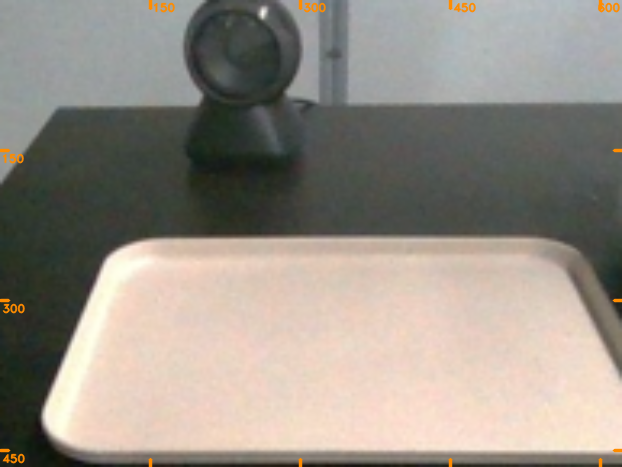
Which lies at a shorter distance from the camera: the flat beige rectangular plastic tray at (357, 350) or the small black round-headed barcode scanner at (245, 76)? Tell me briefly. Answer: The flat beige rectangular plastic tray is nearer the lens.
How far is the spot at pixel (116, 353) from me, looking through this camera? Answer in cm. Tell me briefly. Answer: Around 52.1 cm.
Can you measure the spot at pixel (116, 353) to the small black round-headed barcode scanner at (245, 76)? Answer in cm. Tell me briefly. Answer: My estimate is 30.8 cm.
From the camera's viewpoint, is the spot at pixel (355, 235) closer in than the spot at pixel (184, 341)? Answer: no
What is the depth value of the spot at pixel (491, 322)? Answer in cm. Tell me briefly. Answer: That's 54.6 cm.
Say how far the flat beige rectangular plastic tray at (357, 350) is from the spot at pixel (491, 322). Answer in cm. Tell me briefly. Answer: Close to 8.3 cm.
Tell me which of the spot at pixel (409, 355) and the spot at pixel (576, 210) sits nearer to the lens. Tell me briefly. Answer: The spot at pixel (409, 355) is closer to the camera.
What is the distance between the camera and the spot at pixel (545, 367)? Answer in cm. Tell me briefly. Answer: Depth: 50.1 cm.
